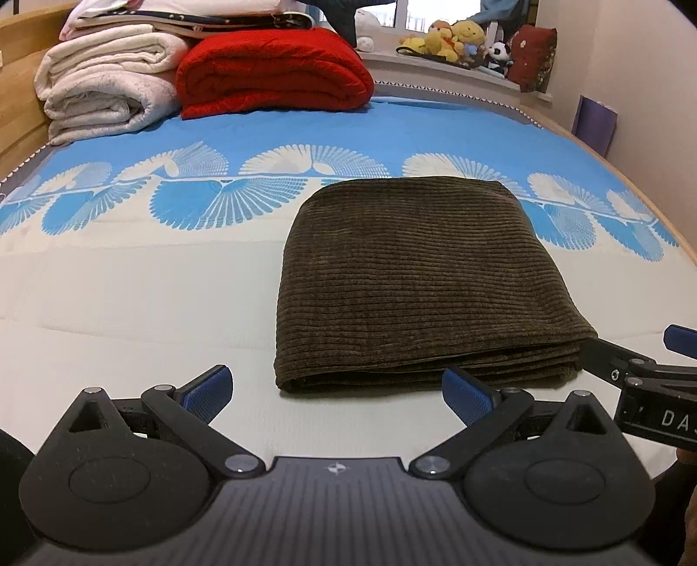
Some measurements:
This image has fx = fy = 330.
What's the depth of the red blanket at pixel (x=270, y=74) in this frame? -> 752 millimetres
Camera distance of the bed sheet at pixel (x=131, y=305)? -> 321 millimetres
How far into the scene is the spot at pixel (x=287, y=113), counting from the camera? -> 816 millimetres
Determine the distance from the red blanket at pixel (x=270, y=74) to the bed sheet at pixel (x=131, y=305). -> 764 millimetres
